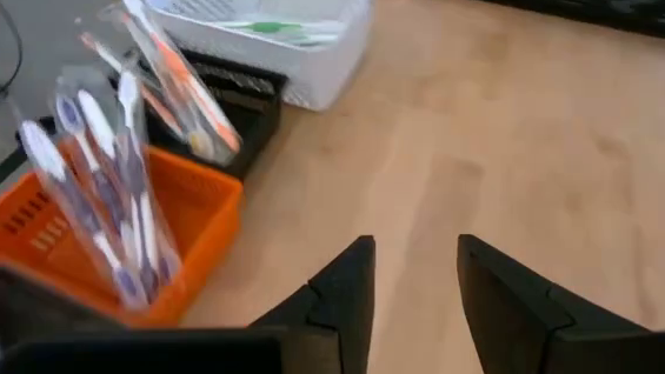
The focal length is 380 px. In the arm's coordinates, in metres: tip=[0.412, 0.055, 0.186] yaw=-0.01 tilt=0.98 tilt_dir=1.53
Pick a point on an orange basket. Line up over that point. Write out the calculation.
Orange basket: at (199, 194)
Spot straight below the gripper: (381, 370)
Error right in the picture ≈ -0.145 m
Error up in the picture ≈ 0.120 m
Picture right, in the arm's axes = (cos(yaw), sin(yaw)) = (cos(-0.01), sin(-0.01)) = (1.000, -0.010)
Picture up, in the arm's axes = (-sin(yaw), cos(yaw)) = (0.010, 1.000)
Move = error right × picture right + error up × picture up = -0.145 × (1.000, -0.010) + 0.120 × (0.010, 1.000) = (-0.144, 0.121) m
Target = tip + move = (0.412, 0.055) + (-0.144, 0.121) = (0.268, 0.176) m
Distance to move = √((-0.144)² + 0.121²) = 0.188 m
Already lined up (within 0.02 m)? 0.188 ≥ 0.02, so no
